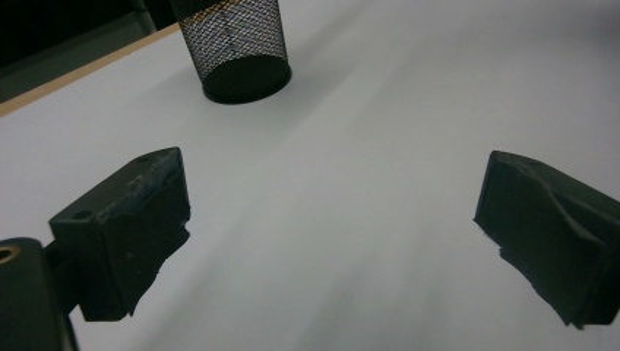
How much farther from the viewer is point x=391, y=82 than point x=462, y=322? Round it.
14 centimeters
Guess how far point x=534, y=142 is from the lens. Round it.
20 centimeters
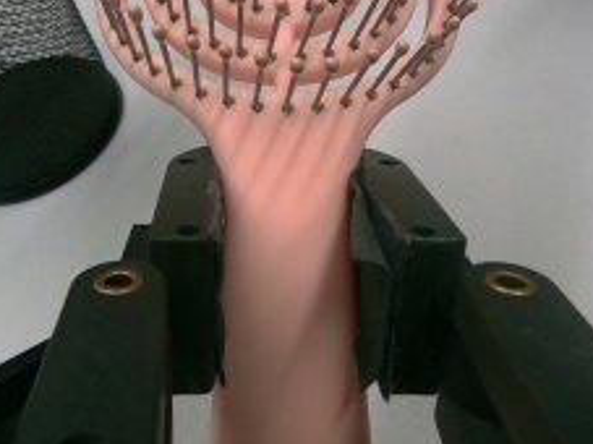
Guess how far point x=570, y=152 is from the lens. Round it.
19 centimeters
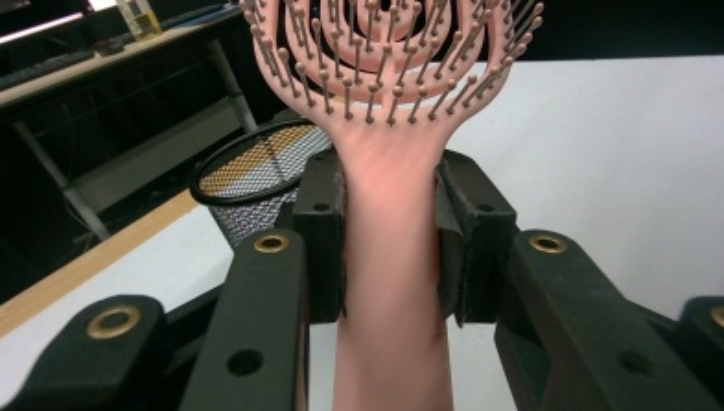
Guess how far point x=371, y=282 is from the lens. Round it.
9 centimeters
